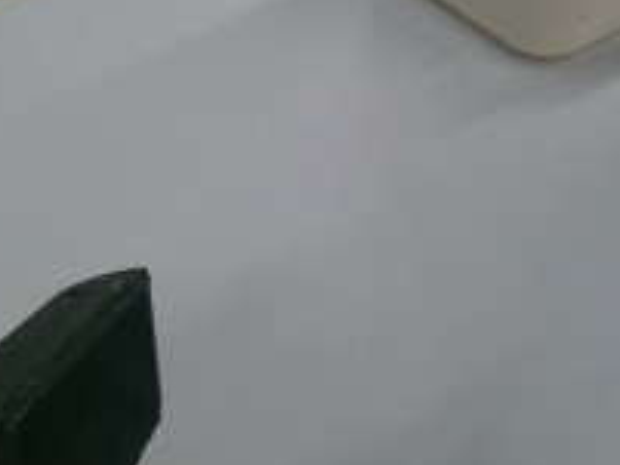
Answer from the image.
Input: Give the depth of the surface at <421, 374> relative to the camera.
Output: Roughly 180 millimeters
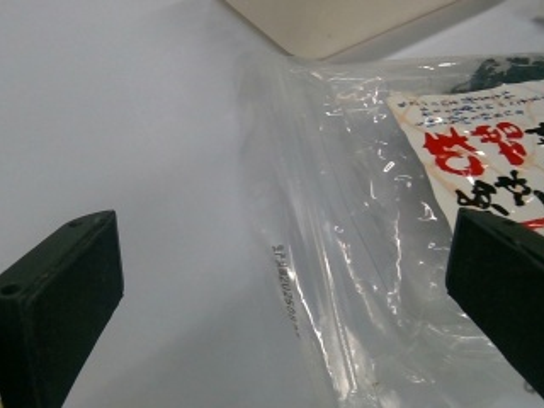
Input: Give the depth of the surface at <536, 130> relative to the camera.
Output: Roughly 181 millimeters
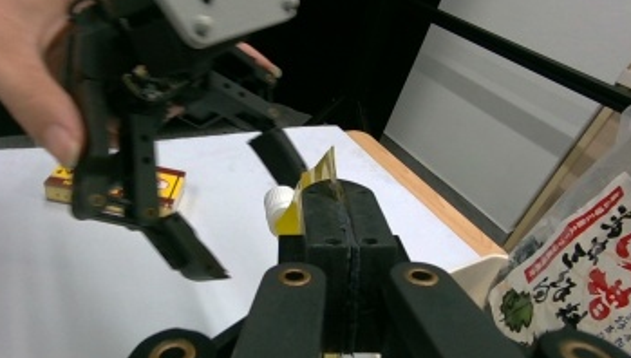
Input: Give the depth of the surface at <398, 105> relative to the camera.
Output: Roughly 1769 millimeters
